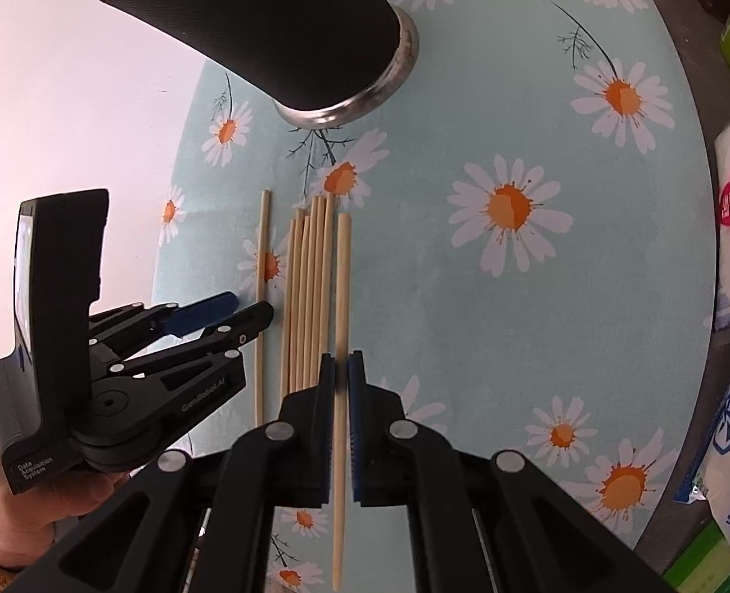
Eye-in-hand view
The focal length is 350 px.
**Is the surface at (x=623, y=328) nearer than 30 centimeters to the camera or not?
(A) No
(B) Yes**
(B)

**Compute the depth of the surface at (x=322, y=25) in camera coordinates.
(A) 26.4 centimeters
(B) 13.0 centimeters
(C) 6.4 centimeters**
(B)

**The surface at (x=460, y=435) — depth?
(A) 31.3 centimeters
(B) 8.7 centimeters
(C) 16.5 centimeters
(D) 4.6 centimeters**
(C)

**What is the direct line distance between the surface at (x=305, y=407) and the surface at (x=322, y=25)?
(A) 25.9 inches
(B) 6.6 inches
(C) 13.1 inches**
(B)

